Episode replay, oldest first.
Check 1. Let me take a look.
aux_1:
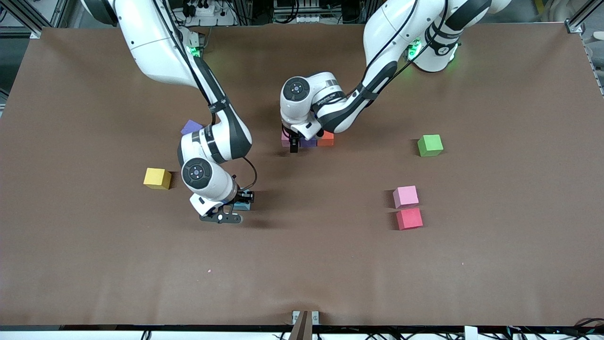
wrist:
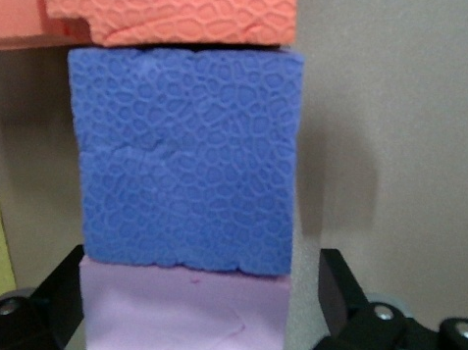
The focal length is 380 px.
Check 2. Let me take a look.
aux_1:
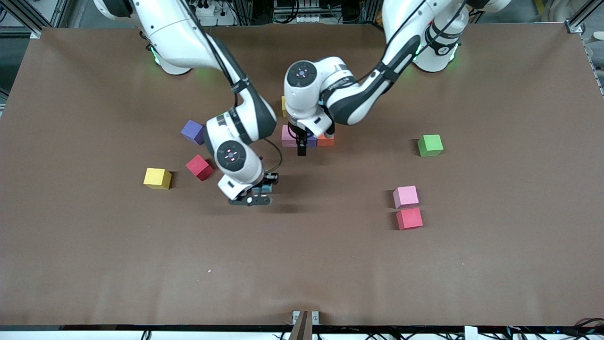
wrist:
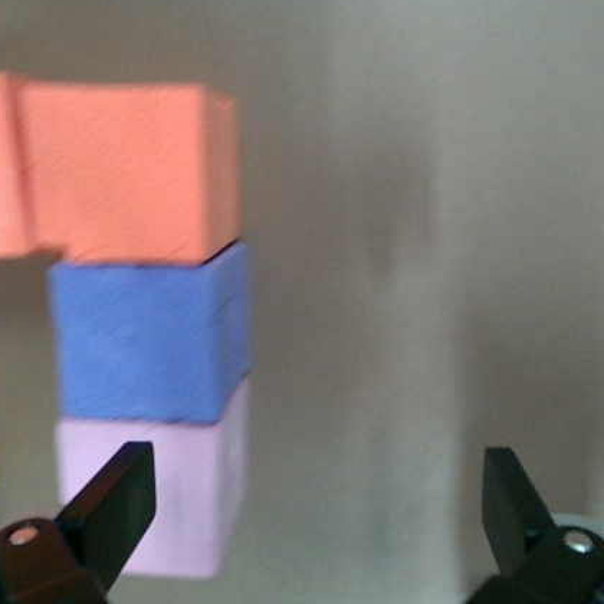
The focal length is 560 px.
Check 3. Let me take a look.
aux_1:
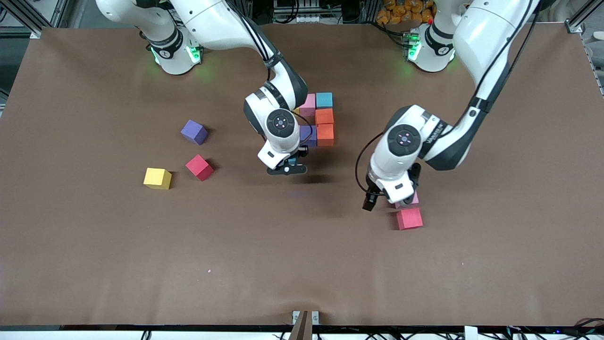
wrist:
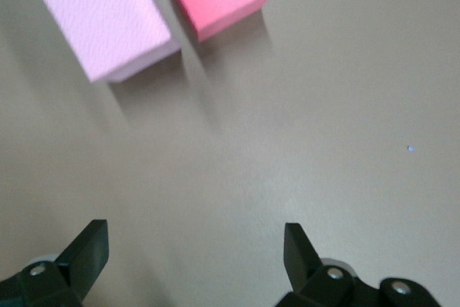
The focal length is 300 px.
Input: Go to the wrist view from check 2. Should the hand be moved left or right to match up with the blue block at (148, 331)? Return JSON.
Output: {"result": "left"}
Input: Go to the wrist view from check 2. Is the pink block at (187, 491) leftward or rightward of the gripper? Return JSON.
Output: {"result": "left"}
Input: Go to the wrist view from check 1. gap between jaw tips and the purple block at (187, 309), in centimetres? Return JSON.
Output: {"result_cm": 6.2}
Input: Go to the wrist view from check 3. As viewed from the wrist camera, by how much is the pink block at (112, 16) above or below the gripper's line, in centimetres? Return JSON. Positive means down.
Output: {"down_cm": -12.7}
